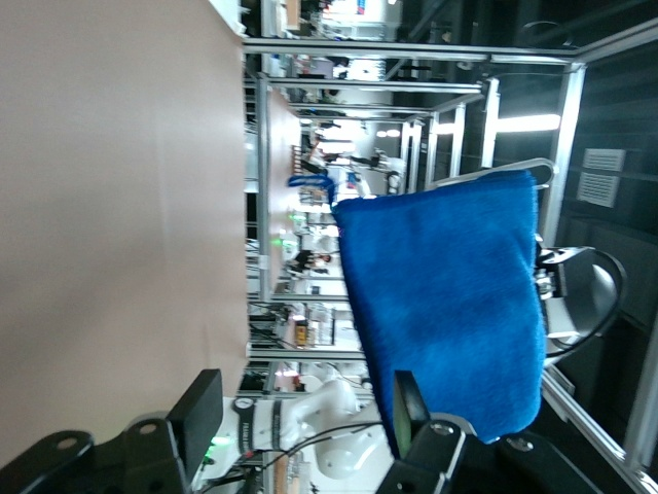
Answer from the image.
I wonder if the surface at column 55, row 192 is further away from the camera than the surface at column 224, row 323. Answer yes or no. No.
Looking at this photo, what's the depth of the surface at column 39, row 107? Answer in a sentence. Along the camera's viewing axis, the surface at column 39, row 107 is 41.7 cm out.
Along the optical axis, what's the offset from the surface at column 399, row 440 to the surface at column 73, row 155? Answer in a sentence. From the camera, the surface at column 73, row 155 is more distant than the surface at column 399, row 440 by 33.5 cm.
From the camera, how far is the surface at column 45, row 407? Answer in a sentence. The camera sees the surface at column 45, row 407 at a depth of 43.3 cm.
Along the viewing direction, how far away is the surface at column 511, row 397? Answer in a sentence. Relative to the camera, the surface at column 511, row 397 sits at a depth of 20.0 cm.
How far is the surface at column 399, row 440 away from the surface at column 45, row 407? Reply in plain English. Straight-line distance, the surface at column 399, row 440 to the surface at column 45, row 407: 45.9 cm.
